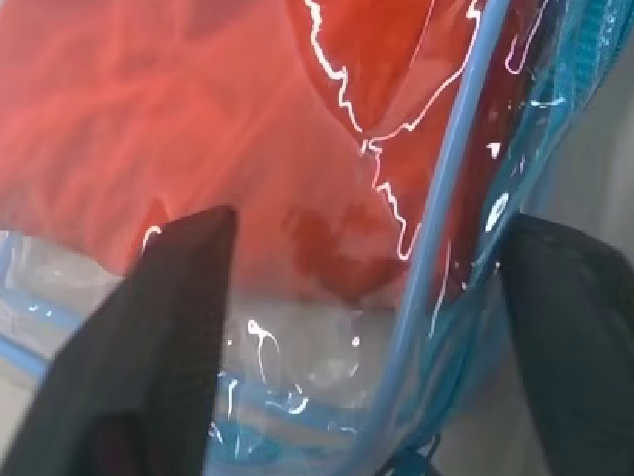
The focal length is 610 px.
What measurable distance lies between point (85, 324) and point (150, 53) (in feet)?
0.342

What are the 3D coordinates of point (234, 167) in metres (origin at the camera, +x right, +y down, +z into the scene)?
(-0.019, -0.016, 0.137)

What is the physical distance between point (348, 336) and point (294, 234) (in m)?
0.023

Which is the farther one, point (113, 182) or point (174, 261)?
point (113, 182)

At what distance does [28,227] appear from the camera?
17.0 cm

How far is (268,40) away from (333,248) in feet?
0.178

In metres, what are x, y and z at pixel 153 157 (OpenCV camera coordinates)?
(-0.042, -0.020, 0.154)

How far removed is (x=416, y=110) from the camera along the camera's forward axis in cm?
10.4

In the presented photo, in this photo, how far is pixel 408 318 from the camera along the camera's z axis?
0.091 metres

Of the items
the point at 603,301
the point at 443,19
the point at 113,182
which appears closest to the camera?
the point at 603,301

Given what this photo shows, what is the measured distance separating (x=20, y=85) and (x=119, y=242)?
2.42 inches

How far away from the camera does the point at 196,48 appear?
0.150 meters

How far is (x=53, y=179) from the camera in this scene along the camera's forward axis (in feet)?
0.531

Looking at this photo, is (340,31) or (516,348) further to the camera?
(340,31)

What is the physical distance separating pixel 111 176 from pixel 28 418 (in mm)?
100

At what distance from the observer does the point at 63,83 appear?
16.7 cm

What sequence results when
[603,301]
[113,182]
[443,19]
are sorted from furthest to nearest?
[113,182] > [443,19] > [603,301]

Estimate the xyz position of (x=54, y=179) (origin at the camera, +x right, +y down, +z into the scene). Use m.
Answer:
(-0.070, -0.016, 0.162)

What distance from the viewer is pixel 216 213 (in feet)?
0.313

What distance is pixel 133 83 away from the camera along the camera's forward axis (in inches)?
6.26

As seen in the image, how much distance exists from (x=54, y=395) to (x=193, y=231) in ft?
0.098

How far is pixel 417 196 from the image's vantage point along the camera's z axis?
0.100m

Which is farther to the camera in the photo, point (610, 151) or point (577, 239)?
point (610, 151)
